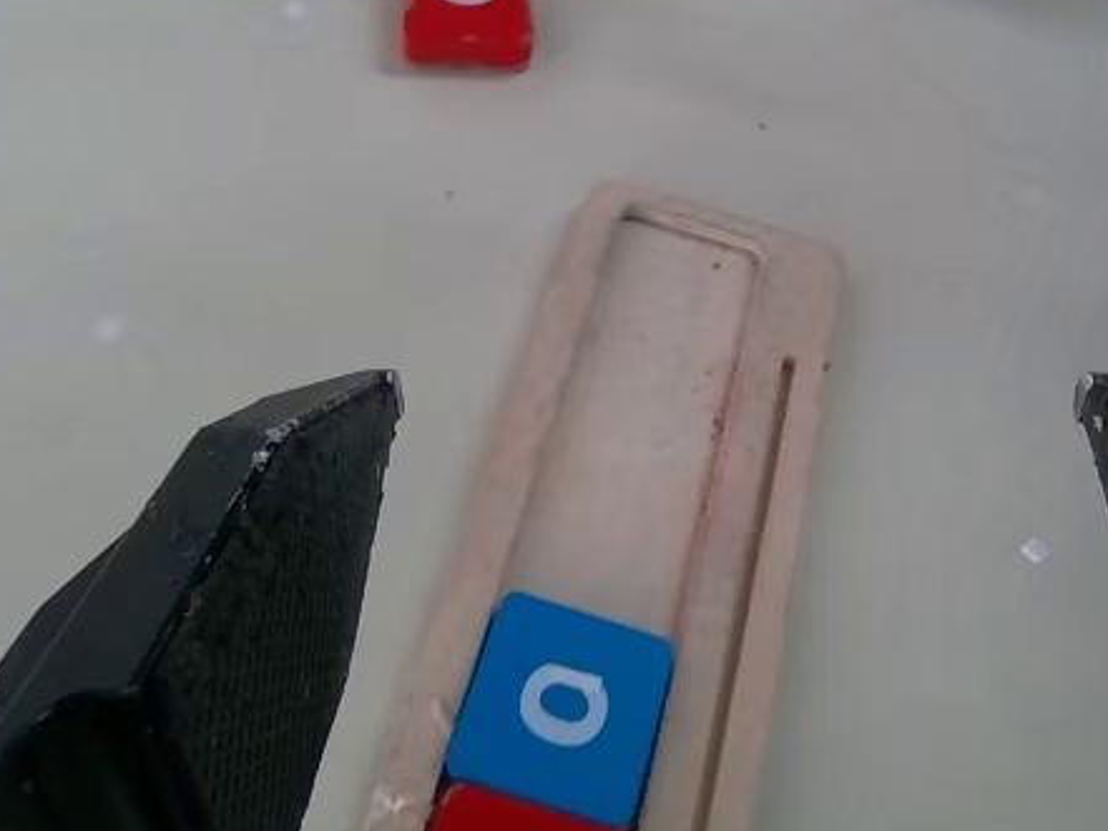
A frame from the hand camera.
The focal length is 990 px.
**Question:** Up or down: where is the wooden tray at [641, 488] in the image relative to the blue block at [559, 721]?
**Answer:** up

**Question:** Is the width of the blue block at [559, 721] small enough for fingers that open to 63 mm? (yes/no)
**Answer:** Yes.

